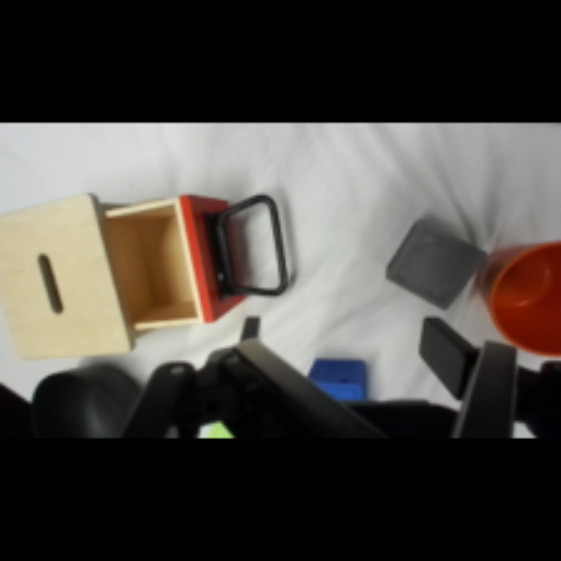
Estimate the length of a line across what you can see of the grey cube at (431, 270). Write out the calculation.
Real size ~ 5.5 cm
Edges: (419, 293), (451, 237)
Apparent size = sqrt((451 - 419)**2 + (293 - 237)**2) = 64 px
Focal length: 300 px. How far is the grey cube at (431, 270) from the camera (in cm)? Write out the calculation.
Distance from the camera = focal length * real size / apparent size = 300 * 5.5 / 64 = 25.8 cm
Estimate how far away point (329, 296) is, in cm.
32.8
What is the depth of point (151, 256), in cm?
37.9
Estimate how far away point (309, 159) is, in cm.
30.9
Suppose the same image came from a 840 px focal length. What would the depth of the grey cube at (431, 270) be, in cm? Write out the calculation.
Distance from the camera = focal length * real size / apparent size = 840 * 5.5 / 64 = 72.2 cm
